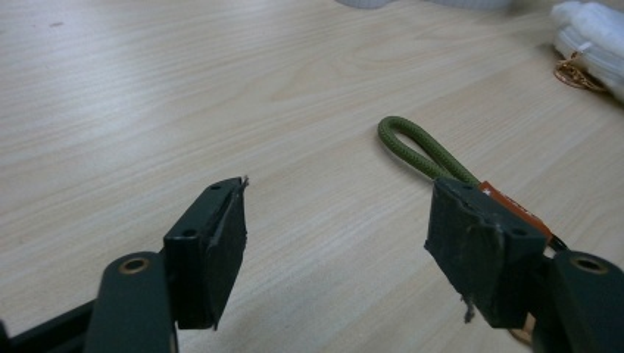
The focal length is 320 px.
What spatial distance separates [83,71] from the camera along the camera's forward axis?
0.201 meters

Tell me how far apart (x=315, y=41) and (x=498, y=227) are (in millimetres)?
227

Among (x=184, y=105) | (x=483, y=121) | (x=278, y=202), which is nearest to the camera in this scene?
(x=278, y=202)

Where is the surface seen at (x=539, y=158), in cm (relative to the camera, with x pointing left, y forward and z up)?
(-14.4, 20.1, 1.2)

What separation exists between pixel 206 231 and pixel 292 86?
165mm

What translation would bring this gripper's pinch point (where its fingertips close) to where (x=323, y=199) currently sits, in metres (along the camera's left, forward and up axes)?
(0.004, 0.047, -0.004)

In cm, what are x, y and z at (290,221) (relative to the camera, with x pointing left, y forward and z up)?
(1.0, 15.1, -2.1)

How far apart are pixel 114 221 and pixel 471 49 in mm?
301

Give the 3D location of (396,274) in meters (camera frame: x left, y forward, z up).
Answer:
(-0.037, 0.140, -0.043)

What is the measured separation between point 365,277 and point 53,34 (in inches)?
10.37

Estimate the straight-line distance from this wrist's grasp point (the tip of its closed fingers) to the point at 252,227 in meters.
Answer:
0.052

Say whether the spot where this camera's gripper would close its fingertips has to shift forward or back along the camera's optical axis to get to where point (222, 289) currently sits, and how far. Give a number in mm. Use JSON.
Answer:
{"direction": "back", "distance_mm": 36}

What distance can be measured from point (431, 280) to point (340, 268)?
41 mm

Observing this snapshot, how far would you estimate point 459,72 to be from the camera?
255 millimetres

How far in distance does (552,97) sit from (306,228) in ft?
0.760

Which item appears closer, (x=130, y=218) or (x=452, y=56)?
(x=130, y=218)

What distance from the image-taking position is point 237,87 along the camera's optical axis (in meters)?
0.209

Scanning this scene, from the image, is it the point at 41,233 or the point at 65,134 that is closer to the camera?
the point at 41,233

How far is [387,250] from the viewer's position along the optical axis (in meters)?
0.147

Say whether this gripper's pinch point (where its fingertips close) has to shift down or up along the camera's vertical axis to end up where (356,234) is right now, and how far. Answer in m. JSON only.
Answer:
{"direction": "down", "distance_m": 0.020}

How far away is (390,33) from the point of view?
0.283m

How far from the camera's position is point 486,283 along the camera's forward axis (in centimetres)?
7.2

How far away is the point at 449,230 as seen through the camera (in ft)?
0.288

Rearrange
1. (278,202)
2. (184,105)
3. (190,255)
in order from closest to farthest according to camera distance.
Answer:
(190,255)
(278,202)
(184,105)

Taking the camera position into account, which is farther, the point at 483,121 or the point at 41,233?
the point at 483,121

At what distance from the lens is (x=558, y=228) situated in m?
0.167

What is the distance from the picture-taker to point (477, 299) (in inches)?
2.98
